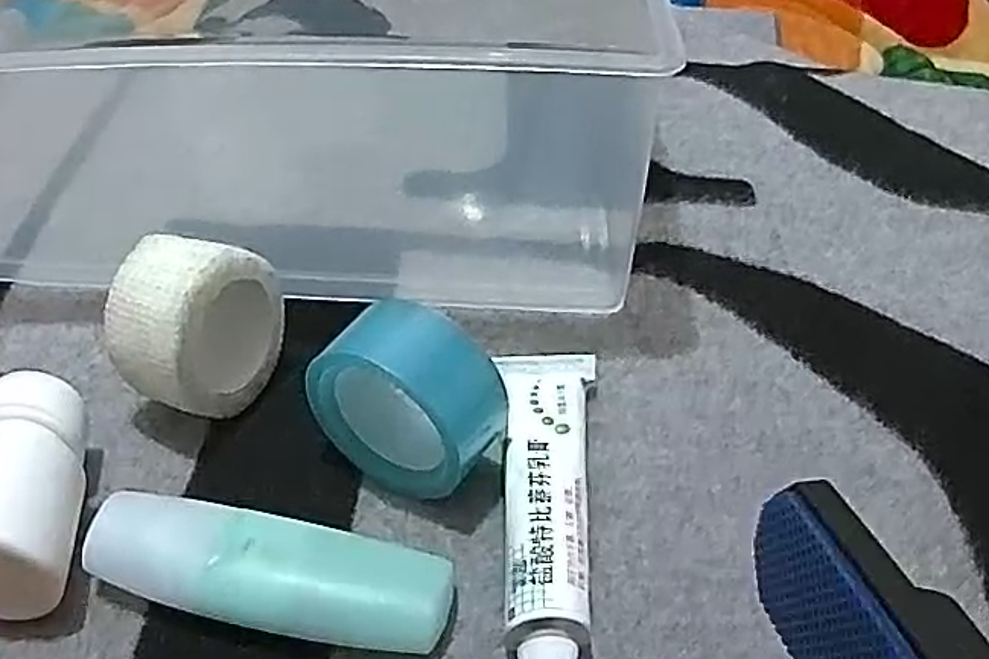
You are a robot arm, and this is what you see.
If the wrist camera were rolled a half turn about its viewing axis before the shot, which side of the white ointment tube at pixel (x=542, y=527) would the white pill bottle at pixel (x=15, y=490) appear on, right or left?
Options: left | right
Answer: right
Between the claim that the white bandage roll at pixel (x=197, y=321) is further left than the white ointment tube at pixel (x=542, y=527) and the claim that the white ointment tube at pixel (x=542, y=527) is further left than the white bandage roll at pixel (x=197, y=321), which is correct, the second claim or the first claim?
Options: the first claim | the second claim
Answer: the first claim
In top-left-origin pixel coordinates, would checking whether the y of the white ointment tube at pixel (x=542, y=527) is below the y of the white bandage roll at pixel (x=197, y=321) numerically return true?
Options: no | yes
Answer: no
